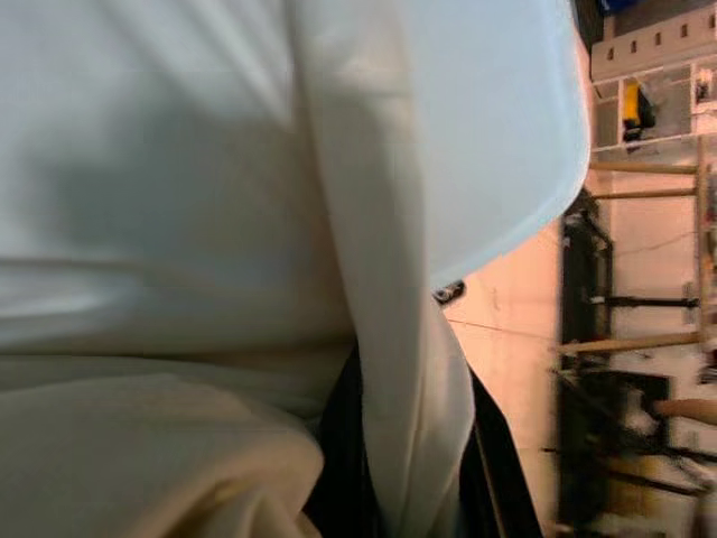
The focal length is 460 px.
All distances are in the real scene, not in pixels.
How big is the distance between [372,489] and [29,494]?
6.1 centimetres

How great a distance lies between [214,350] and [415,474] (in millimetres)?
48

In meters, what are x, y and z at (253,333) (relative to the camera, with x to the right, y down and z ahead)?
(-0.022, 0.015, 0.094)

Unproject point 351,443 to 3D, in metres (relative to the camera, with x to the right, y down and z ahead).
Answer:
(-0.001, 0.027, 0.068)

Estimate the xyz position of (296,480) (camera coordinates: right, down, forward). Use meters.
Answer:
(-0.009, 0.032, 0.066)

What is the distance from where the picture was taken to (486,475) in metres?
0.065

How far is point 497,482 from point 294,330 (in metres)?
0.049

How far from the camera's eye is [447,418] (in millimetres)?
67

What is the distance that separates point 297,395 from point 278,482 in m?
0.024

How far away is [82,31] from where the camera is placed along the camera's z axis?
111 millimetres

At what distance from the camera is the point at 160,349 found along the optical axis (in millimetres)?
92

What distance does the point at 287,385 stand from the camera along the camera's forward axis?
3.46 inches

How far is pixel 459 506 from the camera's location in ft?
0.214

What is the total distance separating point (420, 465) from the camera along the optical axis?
0.066 m

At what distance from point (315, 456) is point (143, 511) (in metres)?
0.030

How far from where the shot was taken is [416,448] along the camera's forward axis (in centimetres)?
6.7

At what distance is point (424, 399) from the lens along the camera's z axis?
0.067 metres

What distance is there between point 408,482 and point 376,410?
0.011 m
